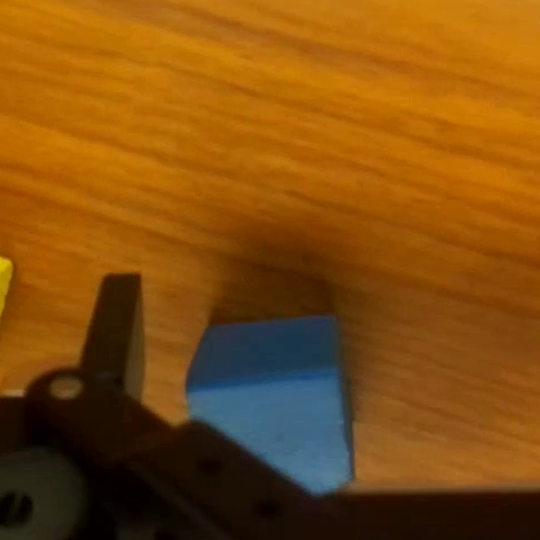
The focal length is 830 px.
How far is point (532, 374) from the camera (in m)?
0.184
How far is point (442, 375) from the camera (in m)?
0.187
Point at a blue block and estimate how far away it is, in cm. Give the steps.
Pixel: (268, 376)
Edges: (193, 416), (346, 401)
Size in pixels = sqrt((346 - 193)^2 + (416 - 401)^2) = 154 px
Real size: about 3.0 cm
Distance = focal length * real size / size in pixels = 830 * 3.0 / 154 = 16.2 cm
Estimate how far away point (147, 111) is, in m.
0.181
